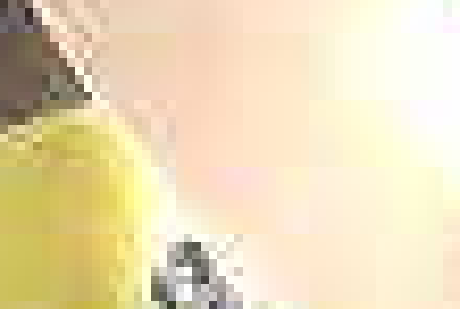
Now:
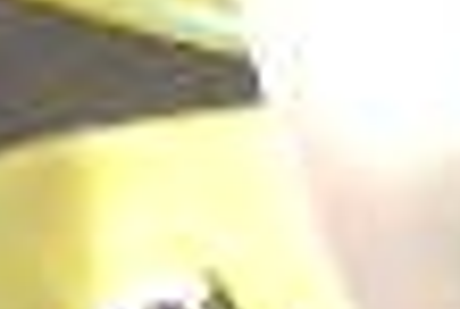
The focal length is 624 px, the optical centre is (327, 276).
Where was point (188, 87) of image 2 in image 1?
hidden
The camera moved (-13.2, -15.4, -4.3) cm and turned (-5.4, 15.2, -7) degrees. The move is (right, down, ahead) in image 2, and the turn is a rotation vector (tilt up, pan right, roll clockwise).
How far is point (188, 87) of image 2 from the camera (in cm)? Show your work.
Match in image 1: hidden, so can't triangulate
Depth by eye ~ 115.6 cm
